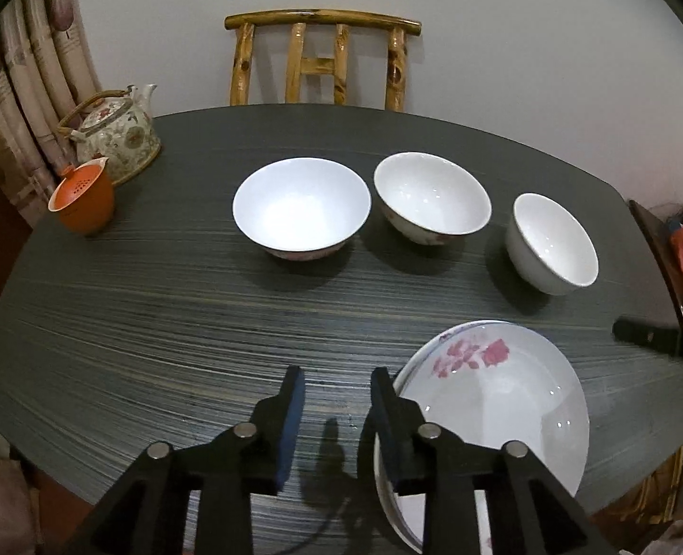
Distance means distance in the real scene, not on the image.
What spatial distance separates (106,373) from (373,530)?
9.67 inches

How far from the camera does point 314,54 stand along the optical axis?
489 mm

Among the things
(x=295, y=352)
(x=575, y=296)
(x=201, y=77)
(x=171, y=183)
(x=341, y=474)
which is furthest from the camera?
(x=201, y=77)

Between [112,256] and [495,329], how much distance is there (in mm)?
367

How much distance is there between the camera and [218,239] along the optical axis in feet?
0.849

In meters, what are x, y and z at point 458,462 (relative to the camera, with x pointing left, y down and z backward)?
(-0.030, 0.046, -0.059)

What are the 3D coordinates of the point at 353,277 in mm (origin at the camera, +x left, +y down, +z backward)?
(-10, 0, -245)

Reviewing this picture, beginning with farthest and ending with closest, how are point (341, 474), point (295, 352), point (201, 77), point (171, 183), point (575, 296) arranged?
point (201, 77), point (171, 183), point (575, 296), point (295, 352), point (341, 474)

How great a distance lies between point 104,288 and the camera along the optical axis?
0.729 feet

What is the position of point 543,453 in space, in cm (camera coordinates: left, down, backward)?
(-16.4, 13.8, -15.9)

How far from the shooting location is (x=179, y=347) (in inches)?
7.89

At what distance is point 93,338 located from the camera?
19.3cm

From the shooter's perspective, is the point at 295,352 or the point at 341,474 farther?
the point at 295,352

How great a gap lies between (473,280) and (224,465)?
251 millimetres

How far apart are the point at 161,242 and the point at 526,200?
0.370 m

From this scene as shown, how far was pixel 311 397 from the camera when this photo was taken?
0.190 meters

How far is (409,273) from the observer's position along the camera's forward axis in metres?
0.251

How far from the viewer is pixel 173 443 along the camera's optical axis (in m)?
0.160

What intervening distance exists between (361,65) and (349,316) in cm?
58.6

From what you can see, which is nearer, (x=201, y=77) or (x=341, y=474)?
(x=341, y=474)

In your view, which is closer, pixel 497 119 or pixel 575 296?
pixel 575 296

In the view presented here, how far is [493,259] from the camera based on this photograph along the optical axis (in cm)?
26.8

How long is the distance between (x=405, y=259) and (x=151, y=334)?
0.232m
